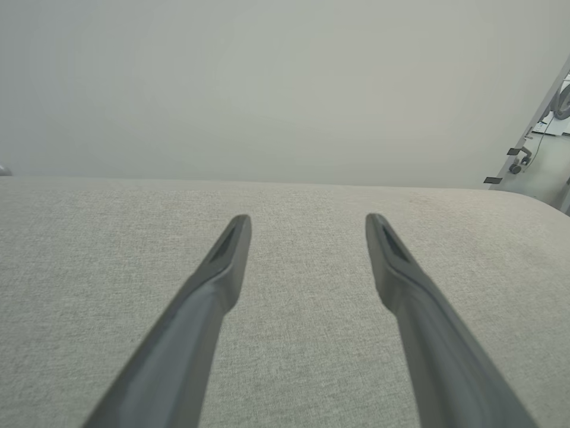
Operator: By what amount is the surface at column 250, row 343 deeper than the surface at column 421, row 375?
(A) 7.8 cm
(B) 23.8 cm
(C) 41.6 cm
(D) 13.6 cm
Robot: (D) 13.6 cm
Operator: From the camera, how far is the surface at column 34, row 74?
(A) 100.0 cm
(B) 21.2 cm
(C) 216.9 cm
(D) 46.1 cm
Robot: (D) 46.1 cm
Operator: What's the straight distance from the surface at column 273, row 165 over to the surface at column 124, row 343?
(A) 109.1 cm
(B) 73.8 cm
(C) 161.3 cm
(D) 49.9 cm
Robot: (D) 49.9 cm
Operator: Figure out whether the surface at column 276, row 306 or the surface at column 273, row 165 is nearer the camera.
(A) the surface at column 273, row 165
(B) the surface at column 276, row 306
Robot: (B) the surface at column 276, row 306
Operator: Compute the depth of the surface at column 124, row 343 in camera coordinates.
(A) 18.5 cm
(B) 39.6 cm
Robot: (A) 18.5 cm
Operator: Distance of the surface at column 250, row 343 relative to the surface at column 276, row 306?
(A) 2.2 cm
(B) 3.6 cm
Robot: (B) 3.6 cm
